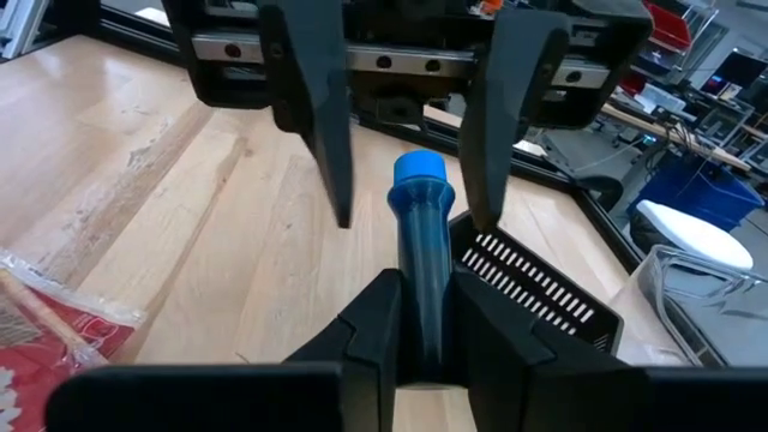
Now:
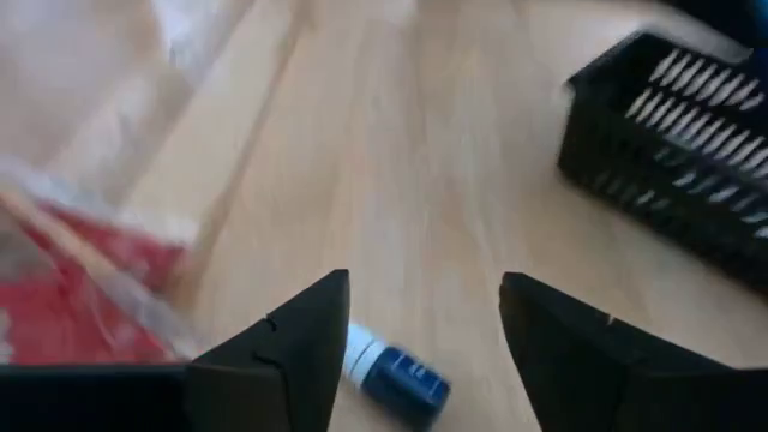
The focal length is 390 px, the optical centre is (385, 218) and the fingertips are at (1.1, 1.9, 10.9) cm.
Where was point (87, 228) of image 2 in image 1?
[60, 308]
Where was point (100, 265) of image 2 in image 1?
[73, 338]
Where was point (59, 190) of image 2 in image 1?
[32, 271]
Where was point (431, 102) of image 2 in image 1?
[329, 231]
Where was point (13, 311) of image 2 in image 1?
[16, 367]
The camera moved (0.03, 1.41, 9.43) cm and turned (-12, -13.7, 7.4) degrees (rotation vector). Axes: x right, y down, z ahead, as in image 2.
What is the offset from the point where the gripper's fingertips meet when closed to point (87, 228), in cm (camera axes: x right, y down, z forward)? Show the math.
Match in image 1: (60, 308)
Lens distortion: small
Corrected for the turn = (60, 308) rotated by (12, 13.7, -7.4) degrees = (207, 247)
Parallax in x = 207 - 87 = 120 px
Pixels from centre = 207 - 385 = -178 px
Depth = (focal length * move right - pixels from centre * move ahead) / parallax = (390 * 0.03 - (-178) * 9.43) / 120 = (11.7 - (-1678.54)) / 120 = 1690.24 / 120 = 14.1 cm
Right of the camera = (x - centre x) * depth / focal length = (87 - 385) * 14.1 / 390 = -10.8 cm
Down from the camera = (y - centre y) * depth / focal length = (228 - 218) * 14.1 / 390 = 0.4 cm
Offset = (right, down, depth) - fingertips = (-10.8, 0.4, 14.1) - (1.1, 1.9, 10.9) = (-11.9, -1.5, 3.2) cm
Between the fingers? no
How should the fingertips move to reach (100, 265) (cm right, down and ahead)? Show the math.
Match in image 1: (73, 338)
Lens distortion: small
Corrected for the turn = (73, 338) rotated by (12, 13.7, -7.4) degrees = (222, 269)
Parallax in x = 222 - 100 = 122 px
Pixels from centre = 222 - 385 = -163 px
Depth = (focal length * move right - pixels from centre * move ahead) / parallax = (390 * 0.03 - (-163) * 9.43) / 122 = (11.7 - (-1537.09)) / 122 = 1548.79 / 122 = 12.7 cm
Right of the camera = (x - centre x) * depth / focal length = (100 - 385) * 12.7 / 390 = -9.3 cm
Down from the camera = (y - centre y) * depth / focal length = (265 - 218) * 12.7 / 390 = 1.5 cm
Offset = (right, down, depth) - fingertips = (-9.3, 1.5, 12.7) - (1.1, 1.9, 10.9) = (-10.4, -0.4, 1.8) cm
Between the fingers? no
